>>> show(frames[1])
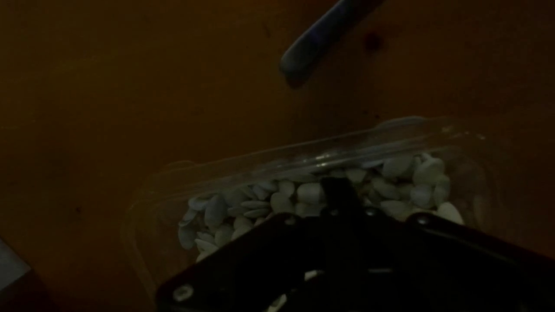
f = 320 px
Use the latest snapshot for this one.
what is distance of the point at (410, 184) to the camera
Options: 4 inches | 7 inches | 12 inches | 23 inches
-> 7 inches
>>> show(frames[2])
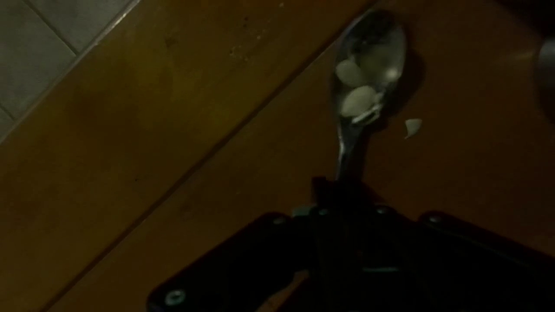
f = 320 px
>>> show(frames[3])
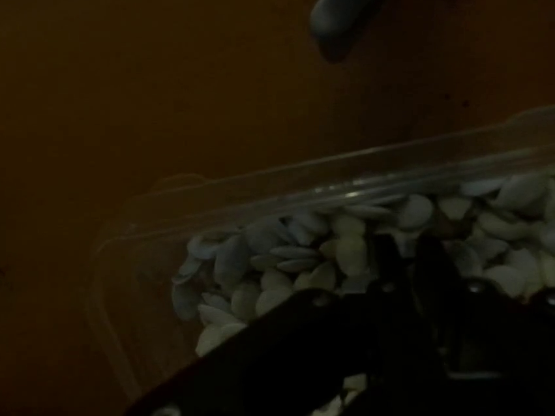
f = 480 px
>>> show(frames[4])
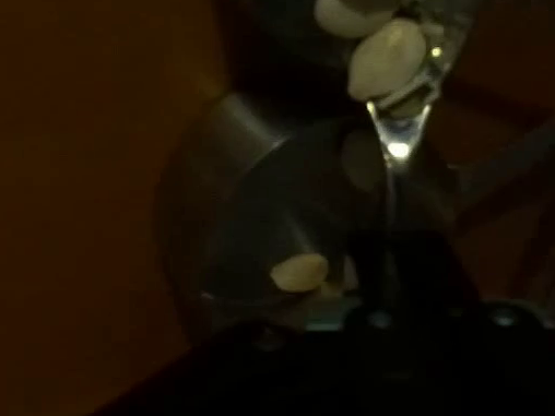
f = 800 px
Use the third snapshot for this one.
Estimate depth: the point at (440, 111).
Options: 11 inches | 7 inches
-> 7 inches
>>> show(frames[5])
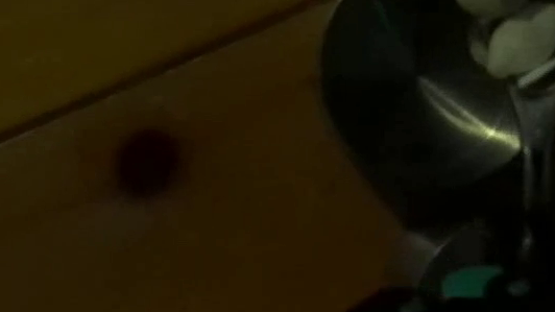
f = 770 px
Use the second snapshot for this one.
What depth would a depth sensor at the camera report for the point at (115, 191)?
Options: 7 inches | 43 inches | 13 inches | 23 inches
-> 7 inches
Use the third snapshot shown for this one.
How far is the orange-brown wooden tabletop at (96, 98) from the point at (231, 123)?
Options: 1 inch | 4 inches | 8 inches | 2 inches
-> 2 inches
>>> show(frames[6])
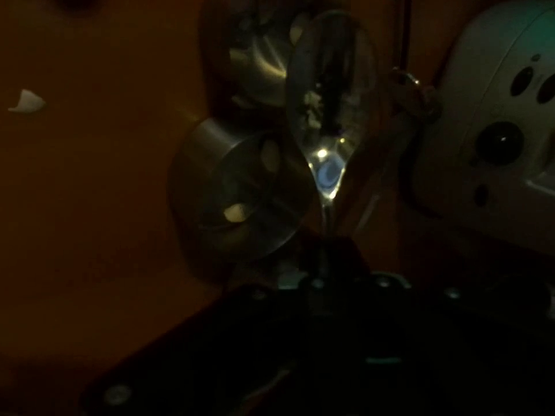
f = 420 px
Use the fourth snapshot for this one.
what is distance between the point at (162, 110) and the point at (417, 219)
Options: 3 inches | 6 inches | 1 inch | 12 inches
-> 3 inches
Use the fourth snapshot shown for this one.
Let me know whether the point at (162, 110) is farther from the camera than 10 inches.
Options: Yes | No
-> No
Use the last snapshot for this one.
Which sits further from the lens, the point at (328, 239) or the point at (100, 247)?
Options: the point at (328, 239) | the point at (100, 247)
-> the point at (100, 247)
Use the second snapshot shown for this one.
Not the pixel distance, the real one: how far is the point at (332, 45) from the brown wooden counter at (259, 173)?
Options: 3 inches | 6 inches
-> 3 inches
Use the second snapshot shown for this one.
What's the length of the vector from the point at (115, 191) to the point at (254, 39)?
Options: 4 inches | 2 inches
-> 4 inches
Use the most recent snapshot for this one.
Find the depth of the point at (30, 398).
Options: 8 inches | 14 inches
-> 8 inches
